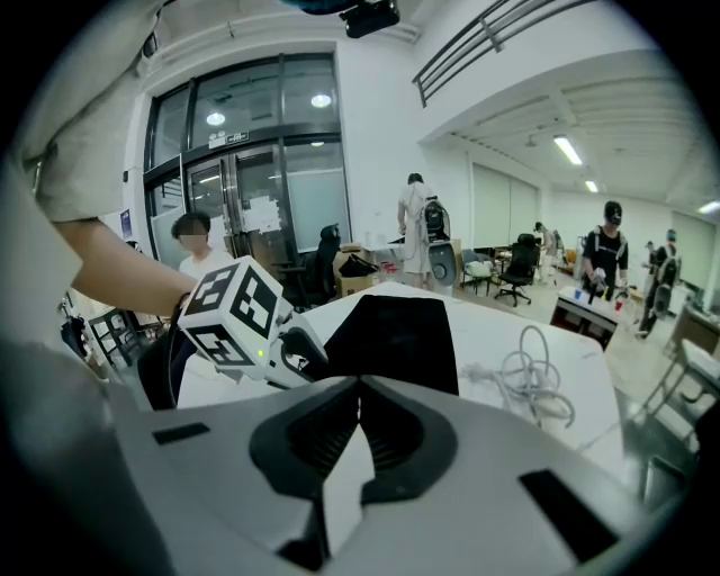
The picture puts the spot at pixel (290, 320) at a depth of 0.2 meters.
In this image, the depth of the spot at pixel (502, 290) is roughly 2.6 meters.
In this image, the depth of the spot at pixel (476, 219) is roughly 2.9 meters.
From the camera's viewpoint, the closer of the spot at pixel (342, 281) and the spot at pixel (234, 371) is the spot at pixel (234, 371).
